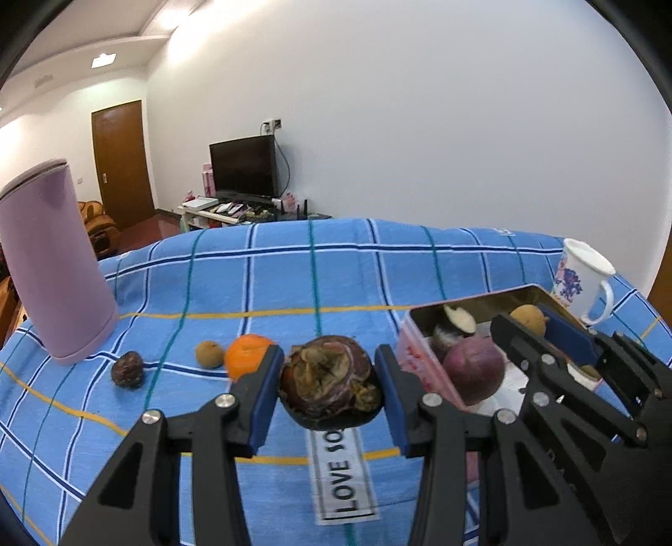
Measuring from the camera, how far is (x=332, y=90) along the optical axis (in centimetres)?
117.1

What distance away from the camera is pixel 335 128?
129.3 cm

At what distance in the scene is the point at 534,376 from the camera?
75 mm

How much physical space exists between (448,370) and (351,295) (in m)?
0.143

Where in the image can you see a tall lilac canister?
[55, 269]

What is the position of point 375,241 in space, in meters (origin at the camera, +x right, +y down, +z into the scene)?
(0.058, -0.058, 0.316)

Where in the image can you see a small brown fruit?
[209,354]

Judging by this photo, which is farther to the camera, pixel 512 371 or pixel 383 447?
pixel 512 371

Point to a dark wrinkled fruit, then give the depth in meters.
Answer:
(127, 370), 0.167 meters

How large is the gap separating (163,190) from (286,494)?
416.7 cm

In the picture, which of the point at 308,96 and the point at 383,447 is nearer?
the point at 383,447

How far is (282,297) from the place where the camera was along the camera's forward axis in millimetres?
282

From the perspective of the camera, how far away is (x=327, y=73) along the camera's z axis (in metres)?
1.122

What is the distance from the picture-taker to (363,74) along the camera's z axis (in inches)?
40.28

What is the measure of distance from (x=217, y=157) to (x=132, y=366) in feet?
6.881

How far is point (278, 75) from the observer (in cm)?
128.6

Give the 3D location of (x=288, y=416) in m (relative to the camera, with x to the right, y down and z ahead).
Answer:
(-0.030, 0.096, 0.174)

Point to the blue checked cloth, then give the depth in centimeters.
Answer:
[293,286], 28.9 centimeters

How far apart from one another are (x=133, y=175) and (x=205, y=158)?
2.068 metres

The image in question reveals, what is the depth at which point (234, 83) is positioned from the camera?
1504 millimetres

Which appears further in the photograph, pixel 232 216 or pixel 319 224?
pixel 232 216
